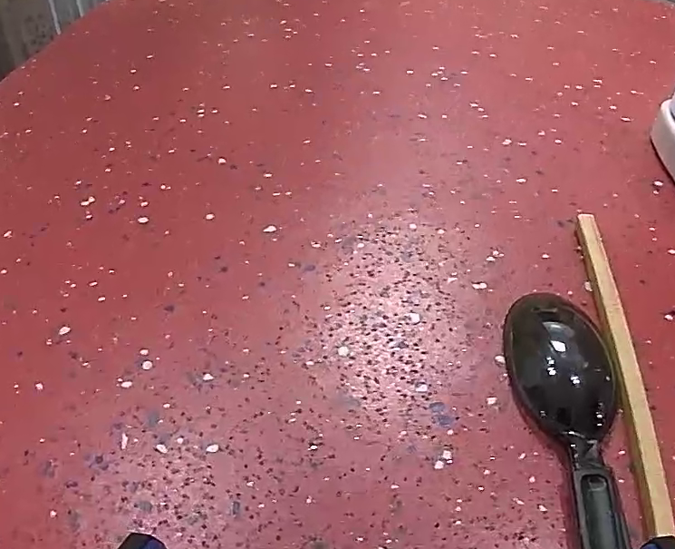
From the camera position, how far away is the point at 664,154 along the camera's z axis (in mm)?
214

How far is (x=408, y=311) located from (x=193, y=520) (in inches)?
3.60

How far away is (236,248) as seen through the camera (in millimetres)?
200

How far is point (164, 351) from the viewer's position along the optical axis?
0.553 feet

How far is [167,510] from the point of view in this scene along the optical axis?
132 mm

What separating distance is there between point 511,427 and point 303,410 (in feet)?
0.193

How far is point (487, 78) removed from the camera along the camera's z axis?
292mm

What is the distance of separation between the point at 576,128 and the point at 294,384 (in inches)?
7.80

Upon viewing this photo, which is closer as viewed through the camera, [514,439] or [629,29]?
[514,439]

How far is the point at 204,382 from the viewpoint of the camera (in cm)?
16.1

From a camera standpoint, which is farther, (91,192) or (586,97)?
(586,97)

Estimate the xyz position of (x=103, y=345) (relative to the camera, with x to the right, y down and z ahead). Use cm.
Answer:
(-7.7, 2.1, 17.2)

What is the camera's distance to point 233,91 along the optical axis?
28.5cm

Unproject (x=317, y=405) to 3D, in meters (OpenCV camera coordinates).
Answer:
(-0.006, 0.036, 0.154)

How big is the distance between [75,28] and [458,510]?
1.487ft

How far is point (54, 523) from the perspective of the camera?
0.129 meters

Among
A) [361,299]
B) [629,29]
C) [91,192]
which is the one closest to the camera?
[361,299]

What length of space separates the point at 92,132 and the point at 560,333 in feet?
0.800

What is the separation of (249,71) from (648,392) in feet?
0.847

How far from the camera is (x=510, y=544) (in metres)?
0.122

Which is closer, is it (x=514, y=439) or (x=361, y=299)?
(x=514, y=439)

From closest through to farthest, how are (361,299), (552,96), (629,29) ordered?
(361,299), (552,96), (629,29)

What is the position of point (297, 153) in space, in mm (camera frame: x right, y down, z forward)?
(-18, -53, 240)
